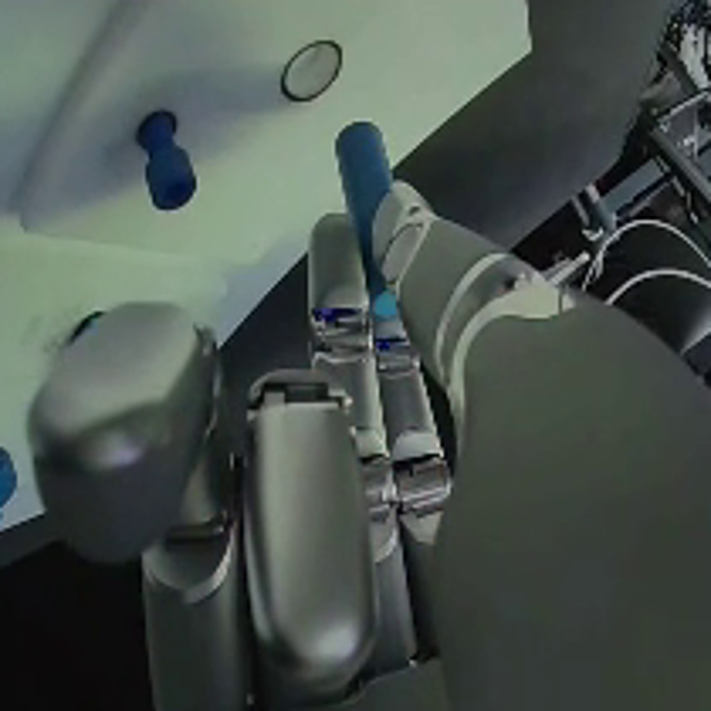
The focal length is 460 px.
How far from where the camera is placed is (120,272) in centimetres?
17.2

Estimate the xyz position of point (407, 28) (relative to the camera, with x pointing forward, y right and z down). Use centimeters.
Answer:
(15.5, 1.4, -9.7)

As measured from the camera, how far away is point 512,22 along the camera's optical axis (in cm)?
18.3

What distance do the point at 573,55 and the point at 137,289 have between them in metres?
0.260

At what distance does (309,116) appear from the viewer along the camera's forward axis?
0.538 feet

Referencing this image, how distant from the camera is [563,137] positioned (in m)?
0.352

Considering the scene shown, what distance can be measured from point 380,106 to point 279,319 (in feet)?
0.559

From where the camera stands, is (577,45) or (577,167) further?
(577,167)

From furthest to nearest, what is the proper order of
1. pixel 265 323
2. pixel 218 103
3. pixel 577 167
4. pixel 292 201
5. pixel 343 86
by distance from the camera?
pixel 577 167, pixel 265 323, pixel 292 201, pixel 343 86, pixel 218 103

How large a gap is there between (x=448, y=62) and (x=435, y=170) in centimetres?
9.3

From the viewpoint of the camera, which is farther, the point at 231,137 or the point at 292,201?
the point at 292,201

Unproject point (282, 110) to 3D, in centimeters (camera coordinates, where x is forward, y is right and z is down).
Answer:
(15.2, -2.8, -6.7)

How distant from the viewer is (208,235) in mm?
190

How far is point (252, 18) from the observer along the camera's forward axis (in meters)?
0.115

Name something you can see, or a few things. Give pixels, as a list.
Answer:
- blue peg (363, 187)

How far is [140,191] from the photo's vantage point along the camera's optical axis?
144mm

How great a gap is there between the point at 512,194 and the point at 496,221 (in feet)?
0.143

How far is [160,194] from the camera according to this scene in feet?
0.394
